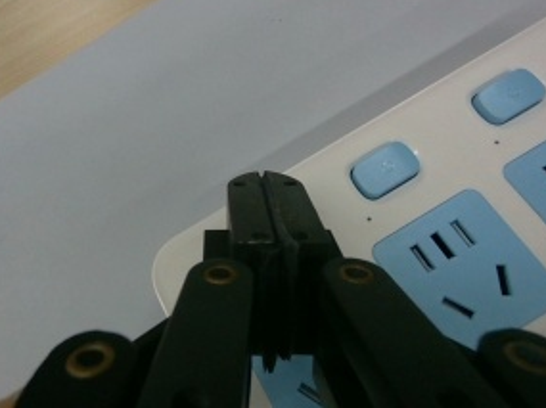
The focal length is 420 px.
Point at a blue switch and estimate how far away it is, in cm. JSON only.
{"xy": [514, 92], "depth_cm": 11.7}
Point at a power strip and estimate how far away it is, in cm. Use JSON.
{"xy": [489, 169], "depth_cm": 11.3}
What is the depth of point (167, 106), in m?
0.174
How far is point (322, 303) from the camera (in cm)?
7.2
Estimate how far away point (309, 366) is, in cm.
8.7
